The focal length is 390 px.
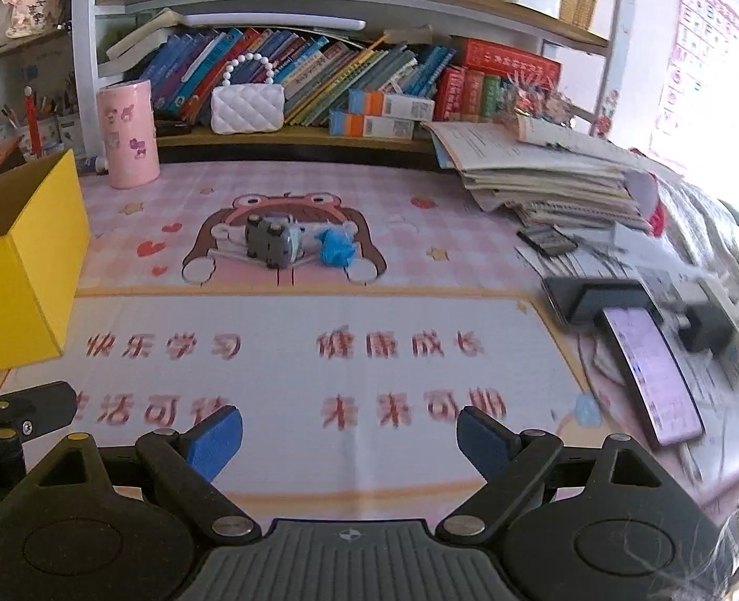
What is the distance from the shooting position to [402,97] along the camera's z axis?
0.615m

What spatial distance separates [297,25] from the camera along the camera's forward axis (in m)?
0.552

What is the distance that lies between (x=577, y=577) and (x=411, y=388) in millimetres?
247

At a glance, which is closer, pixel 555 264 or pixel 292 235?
pixel 292 235

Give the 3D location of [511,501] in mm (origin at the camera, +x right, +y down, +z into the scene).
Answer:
(27, 36, 62)

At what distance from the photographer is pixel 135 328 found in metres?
0.292

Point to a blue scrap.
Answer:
[334,246]

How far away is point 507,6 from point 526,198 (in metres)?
0.347

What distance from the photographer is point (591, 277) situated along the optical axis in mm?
401

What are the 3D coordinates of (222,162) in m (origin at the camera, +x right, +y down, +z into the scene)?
(-0.245, -0.237, 0.607)

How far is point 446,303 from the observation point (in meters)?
0.370

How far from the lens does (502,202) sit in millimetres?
526

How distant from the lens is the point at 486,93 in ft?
2.351

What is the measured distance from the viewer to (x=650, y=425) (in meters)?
0.262

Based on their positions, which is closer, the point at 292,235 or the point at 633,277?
the point at 292,235

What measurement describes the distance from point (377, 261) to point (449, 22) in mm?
644

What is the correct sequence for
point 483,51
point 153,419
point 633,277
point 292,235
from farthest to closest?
point 483,51, point 633,277, point 292,235, point 153,419

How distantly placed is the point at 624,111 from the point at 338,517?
1.211m
